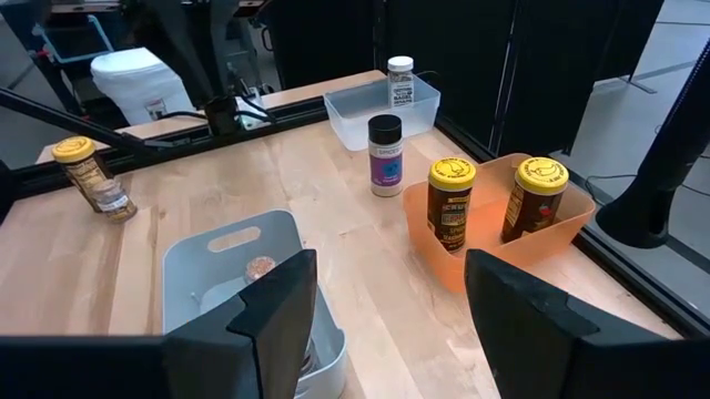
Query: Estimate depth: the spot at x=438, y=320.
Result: 37.2cm
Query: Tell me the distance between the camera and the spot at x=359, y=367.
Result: 34.2cm
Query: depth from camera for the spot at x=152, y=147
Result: 62.2cm
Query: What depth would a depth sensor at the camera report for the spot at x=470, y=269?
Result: 10.0cm
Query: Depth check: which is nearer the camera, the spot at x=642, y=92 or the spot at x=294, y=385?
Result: the spot at x=294, y=385
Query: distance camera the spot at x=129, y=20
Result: 26.0cm
